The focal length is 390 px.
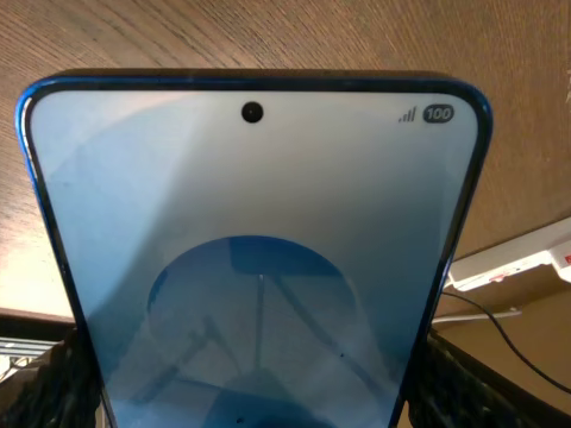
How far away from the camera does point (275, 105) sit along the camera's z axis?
58 mm

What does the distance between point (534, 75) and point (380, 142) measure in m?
0.227

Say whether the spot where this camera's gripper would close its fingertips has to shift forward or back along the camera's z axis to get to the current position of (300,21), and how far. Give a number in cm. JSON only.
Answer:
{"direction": "forward", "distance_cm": 7.6}

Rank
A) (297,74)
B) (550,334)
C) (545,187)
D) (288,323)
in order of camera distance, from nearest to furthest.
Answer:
(297,74), (288,323), (545,187), (550,334)

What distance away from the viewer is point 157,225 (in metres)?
0.067

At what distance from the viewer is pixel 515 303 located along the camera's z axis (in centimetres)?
75.9

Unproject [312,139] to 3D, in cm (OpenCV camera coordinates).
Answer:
(0.4, -1.2, 6.1)

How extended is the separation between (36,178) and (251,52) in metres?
0.137

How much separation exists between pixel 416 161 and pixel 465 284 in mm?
482

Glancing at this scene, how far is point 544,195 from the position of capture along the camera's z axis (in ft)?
1.233

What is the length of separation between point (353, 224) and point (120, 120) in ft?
0.138

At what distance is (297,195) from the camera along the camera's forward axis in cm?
6.6

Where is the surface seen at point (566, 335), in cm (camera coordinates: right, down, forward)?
(50.7, 22.1, 73.2)

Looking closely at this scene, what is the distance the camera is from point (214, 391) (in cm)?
8.7

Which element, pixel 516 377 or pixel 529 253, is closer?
pixel 529 253

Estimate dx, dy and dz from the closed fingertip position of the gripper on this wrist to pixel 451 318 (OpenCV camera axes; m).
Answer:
(0.316, 0.160, 0.647)

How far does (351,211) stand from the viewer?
0.067 metres

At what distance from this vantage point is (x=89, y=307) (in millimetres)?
75

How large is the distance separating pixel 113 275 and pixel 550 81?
0.893 feet

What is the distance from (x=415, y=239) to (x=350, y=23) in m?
0.140

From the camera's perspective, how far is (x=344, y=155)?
0.204 feet

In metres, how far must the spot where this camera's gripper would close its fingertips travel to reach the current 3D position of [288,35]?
0.140

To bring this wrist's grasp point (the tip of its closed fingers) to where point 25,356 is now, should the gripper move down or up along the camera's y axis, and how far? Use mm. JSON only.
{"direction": "down", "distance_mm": 117}

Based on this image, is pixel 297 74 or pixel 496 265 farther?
pixel 496 265

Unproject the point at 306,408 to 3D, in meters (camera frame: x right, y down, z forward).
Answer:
(0.005, 0.046, 0.091)

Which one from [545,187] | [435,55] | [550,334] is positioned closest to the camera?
[435,55]
